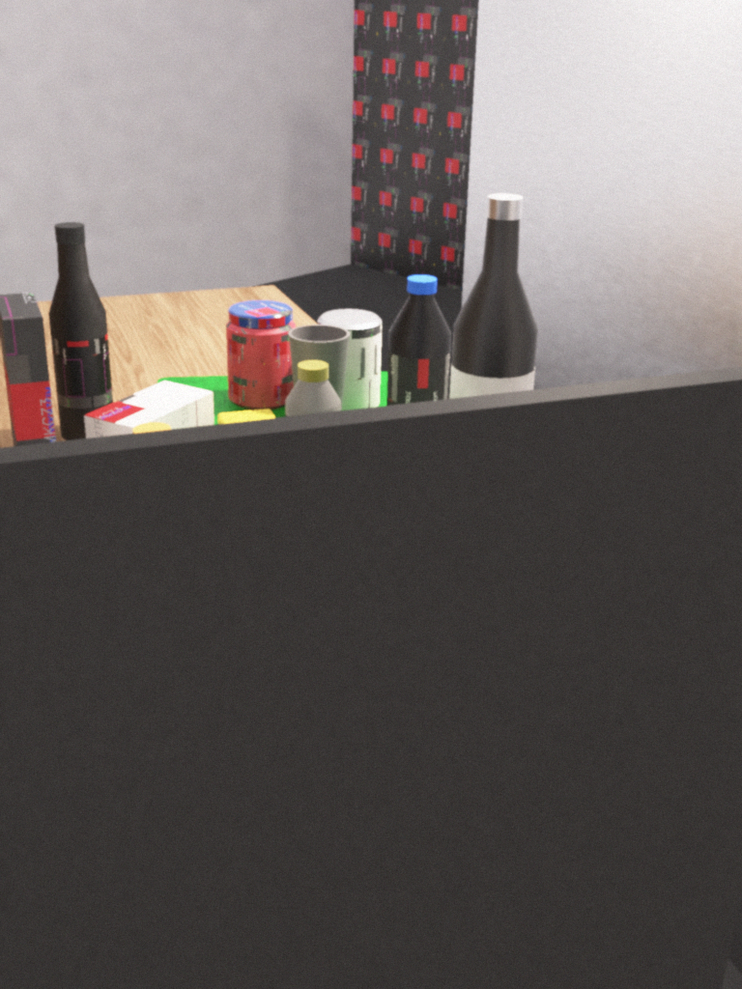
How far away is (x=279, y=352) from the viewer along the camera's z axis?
4.265 feet

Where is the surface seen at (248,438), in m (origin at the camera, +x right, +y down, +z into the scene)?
(-0.061, -0.028, 0.562)

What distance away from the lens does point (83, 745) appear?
601 mm

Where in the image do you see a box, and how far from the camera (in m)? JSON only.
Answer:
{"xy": [26, 370], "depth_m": 1.048}

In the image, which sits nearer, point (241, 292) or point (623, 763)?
point (623, 763)

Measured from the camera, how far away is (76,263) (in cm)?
116.2

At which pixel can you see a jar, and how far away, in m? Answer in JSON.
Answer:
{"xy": [259, 353], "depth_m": 1.293}

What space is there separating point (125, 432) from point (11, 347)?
5.17 inches

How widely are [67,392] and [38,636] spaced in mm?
684

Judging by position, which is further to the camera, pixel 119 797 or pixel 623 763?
pixel 623 763

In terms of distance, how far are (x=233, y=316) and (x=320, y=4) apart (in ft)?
11.848

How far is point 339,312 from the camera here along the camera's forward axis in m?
1.319

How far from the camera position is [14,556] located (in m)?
0.544

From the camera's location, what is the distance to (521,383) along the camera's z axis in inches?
39.37

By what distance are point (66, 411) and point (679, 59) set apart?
0.835 metres

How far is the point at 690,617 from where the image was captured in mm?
722

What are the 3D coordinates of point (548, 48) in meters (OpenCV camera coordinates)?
(0.258, -0.648, 1.625)

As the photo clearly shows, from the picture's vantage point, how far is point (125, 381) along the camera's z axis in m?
1.416

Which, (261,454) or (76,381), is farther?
(76,381)
